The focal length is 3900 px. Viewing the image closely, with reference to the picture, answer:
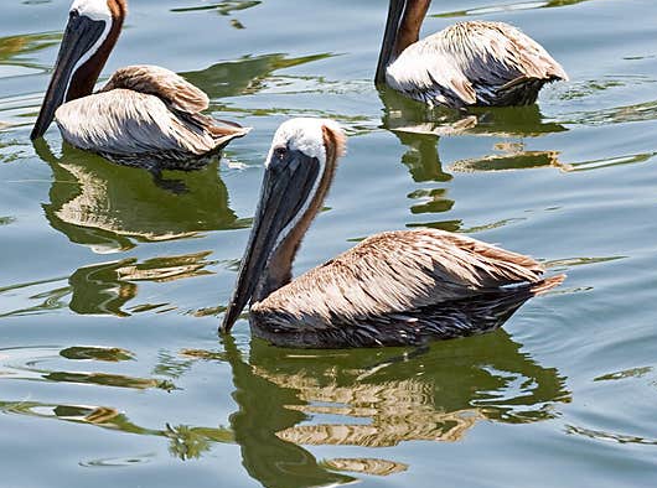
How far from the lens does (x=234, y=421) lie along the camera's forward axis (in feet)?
36.6

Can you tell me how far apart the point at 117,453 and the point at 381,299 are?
5.18 feet

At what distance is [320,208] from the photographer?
13.0m

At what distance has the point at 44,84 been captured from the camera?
1865 cm

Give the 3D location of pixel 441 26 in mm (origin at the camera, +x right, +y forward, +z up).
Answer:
(586, 20145, 1123)

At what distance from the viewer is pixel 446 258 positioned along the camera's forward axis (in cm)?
1197

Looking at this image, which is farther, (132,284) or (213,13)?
(213,13)

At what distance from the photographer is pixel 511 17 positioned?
1963 cm

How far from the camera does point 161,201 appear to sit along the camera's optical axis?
15.5 metres

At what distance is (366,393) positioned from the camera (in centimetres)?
1158

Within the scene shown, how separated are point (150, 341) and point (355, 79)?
628 cm

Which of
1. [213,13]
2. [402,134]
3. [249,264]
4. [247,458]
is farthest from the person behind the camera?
[213,13]

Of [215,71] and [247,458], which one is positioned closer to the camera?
[247,458]

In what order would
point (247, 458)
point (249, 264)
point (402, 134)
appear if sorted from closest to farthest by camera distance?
point (247, 458)
point (249, 264)
point (402, 134)

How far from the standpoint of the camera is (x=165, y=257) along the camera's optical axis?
13978 mm

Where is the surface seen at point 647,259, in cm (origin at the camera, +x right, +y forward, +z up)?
(106, 1300, -5)

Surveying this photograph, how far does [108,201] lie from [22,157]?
1.09 m

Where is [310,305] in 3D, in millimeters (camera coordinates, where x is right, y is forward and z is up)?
(-56, 12073, -190)

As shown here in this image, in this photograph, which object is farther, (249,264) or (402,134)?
(402,134)

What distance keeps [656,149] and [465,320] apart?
3656 mm

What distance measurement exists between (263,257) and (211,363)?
0.72 meters

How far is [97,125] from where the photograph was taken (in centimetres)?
1622

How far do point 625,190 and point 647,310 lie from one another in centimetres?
237
